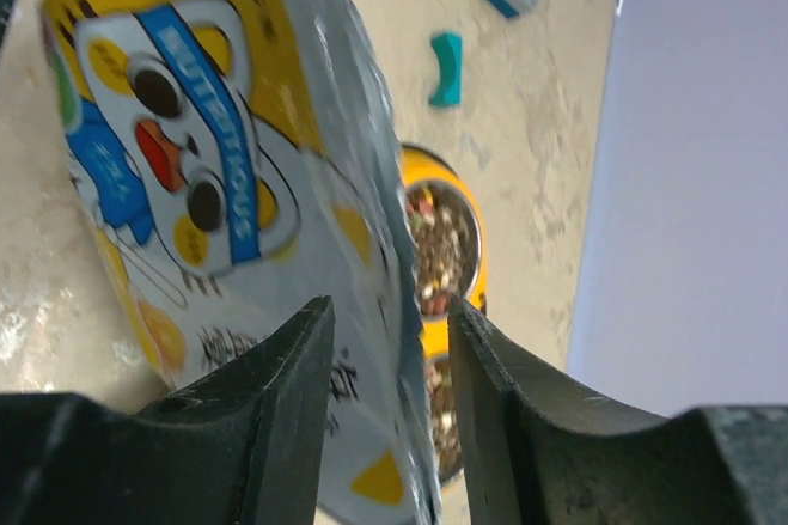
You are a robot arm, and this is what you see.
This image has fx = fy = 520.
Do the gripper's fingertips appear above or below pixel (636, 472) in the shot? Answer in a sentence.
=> In the shot, the gripper's fingertips are above pixel (636, 472).
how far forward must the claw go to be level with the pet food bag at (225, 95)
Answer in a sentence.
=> Projected onto the approach axis, the distance from the fingertips to the pet food bag at (225, 95) comes to 80 mm.
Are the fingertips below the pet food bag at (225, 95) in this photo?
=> Yes.
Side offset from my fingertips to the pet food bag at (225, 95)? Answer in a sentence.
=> The left/right gap between the gripper fingers and the pet food bag at (225, 95) measures 57 mm to the left.
